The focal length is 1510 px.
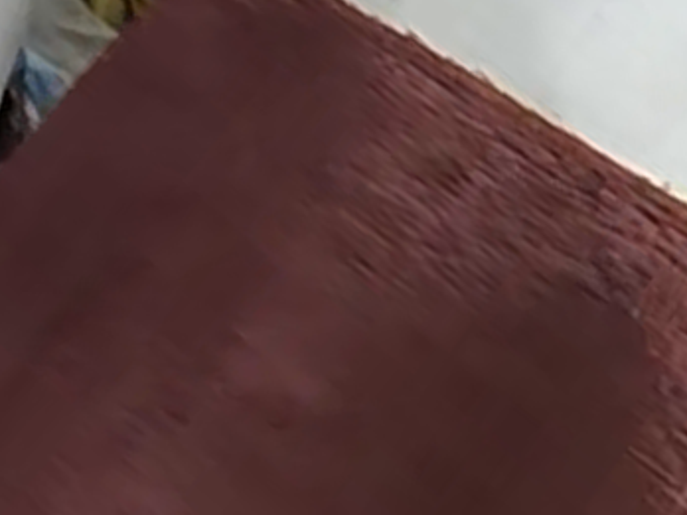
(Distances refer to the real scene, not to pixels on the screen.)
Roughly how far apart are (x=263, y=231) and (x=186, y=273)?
0.059 ft

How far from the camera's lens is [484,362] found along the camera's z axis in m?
0.303

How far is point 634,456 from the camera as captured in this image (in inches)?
11.26

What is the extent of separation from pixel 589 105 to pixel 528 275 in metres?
0.045

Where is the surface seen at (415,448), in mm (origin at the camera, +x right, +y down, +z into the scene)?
(14, 37, 297)

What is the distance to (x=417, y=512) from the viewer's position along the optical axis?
0.291 metres

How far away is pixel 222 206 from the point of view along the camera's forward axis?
1.053 ft

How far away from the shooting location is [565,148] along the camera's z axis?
321 mm

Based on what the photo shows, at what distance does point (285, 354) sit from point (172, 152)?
5.2cm

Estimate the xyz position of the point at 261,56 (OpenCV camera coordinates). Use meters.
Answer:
(-0.018, -0.044, 0.333)

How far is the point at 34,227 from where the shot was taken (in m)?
0.320

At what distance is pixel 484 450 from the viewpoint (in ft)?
0.970

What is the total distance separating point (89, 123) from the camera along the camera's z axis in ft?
1.080

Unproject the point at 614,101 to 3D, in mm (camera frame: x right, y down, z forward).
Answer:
(60, -34, 330)

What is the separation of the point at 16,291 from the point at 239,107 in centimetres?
6.1

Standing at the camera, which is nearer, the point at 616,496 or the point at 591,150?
the point at 616,496

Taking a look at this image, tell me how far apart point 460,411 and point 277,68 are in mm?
87

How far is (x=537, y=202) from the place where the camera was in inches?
12.47

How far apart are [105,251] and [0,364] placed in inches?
1.22
